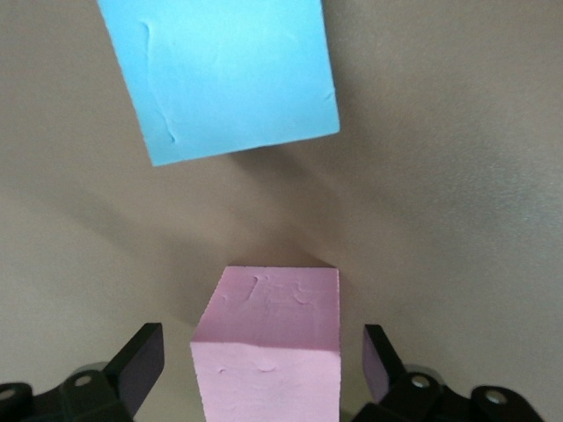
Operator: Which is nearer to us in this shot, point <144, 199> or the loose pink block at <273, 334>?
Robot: the loose pink block at <273, 334>
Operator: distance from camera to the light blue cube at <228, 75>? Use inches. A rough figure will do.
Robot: 4 in
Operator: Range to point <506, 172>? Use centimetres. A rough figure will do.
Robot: 15 cm
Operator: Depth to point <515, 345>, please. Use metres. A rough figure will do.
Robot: 0.19 m
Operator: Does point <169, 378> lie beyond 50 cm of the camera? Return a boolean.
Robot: false
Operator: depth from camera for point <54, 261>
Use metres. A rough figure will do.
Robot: 0.21 m
